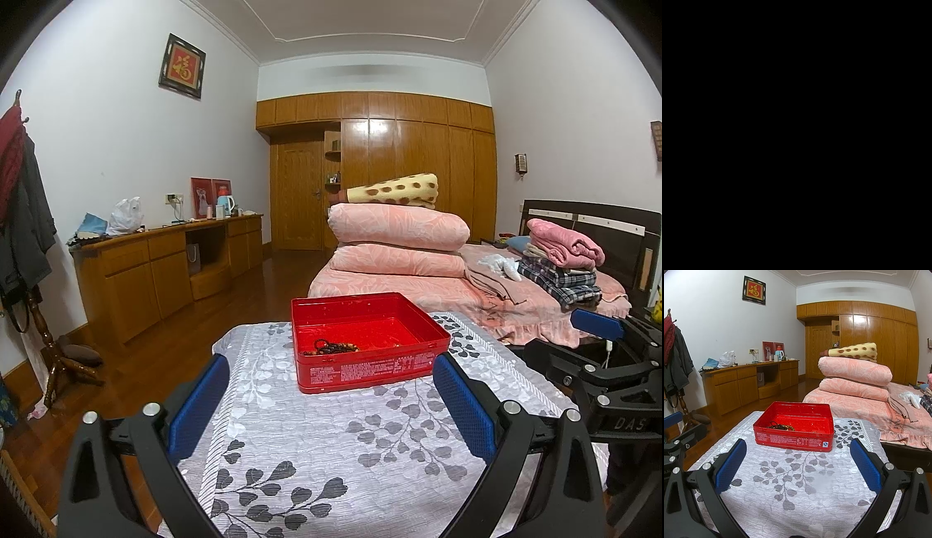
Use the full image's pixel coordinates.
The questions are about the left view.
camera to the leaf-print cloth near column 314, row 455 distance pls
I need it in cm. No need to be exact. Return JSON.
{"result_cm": 24}
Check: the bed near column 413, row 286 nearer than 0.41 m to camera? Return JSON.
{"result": false}
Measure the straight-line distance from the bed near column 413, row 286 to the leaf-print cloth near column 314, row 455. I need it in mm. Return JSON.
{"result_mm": 870}
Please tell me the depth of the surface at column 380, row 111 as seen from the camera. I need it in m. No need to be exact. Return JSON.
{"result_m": 2.91}
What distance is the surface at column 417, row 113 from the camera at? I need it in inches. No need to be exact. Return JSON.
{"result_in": 112}
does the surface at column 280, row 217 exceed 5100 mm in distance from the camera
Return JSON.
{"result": false}
